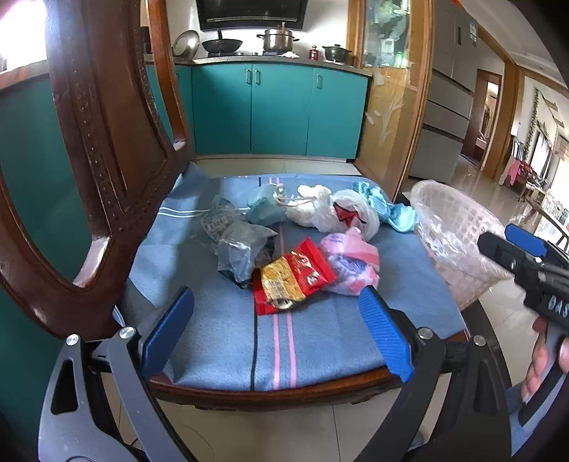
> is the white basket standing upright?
No, it's tipped over on its side.
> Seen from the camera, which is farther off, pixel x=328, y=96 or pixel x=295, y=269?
pixel x=328, y=96
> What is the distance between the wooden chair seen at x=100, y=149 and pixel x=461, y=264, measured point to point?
44.4 centimeters
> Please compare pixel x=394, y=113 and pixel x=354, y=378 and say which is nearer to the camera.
pixel x=354, y=378
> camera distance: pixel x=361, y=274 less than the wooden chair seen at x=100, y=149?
no
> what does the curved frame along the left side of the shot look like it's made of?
dark carved wood
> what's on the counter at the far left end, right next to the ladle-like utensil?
a dark frying pan
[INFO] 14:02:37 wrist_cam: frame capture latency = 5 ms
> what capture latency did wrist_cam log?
It logged a frame capture latency of 5 ms.
